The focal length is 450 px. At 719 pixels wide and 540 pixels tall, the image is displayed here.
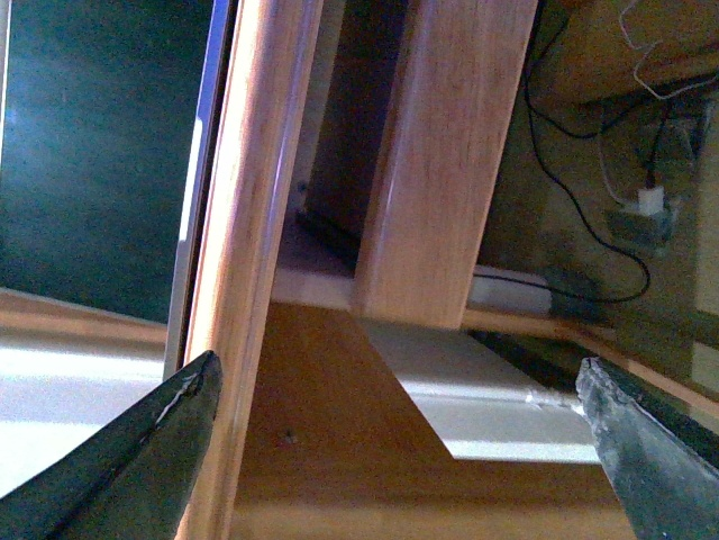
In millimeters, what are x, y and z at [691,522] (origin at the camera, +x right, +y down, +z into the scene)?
(53, 39, 71)

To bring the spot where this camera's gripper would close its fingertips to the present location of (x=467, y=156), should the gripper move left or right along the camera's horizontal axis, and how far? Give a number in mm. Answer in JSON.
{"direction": "right", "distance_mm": 32}

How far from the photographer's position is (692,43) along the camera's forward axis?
0.685 metres

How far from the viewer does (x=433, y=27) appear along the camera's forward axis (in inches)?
6.09

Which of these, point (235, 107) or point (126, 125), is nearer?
point (235, 107)

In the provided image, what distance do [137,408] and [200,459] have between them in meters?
0.020

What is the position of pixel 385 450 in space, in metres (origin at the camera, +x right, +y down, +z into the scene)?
(0.016, 0.101, 0.259)

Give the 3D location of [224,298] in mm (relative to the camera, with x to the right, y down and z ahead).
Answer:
(-46, 8, 154)

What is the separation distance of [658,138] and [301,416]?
33.77 inches

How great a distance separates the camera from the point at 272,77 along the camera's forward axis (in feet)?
0.468

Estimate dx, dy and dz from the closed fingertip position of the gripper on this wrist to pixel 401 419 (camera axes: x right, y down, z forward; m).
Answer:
(0.020, 0.075, 0.200)

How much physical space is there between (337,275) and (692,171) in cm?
81.7

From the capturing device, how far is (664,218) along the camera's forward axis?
777mm

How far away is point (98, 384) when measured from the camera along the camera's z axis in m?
0.516

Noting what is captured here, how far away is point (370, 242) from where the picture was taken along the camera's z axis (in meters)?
0.170

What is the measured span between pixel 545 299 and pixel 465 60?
75.6 cm

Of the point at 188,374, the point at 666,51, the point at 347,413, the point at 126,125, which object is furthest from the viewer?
the point at 666,51

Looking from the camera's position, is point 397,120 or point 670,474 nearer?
point 670,474

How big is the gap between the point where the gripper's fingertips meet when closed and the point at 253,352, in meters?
0.076

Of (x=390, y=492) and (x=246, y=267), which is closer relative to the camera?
(x=246, y=267)

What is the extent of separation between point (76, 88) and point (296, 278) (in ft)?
1.052

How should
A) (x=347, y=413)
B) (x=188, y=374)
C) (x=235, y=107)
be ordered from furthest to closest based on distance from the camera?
1. (x=347, y=413)
2. (x=235, y=107)
3. (x=188, y=374)

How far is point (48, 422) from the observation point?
1.447ft

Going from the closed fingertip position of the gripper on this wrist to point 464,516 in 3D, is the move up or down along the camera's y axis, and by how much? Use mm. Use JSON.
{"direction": "down", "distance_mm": 101}

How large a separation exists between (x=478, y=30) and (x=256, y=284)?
0.389 feet

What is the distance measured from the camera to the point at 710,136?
2.371 ft

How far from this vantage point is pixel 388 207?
0.541 ft
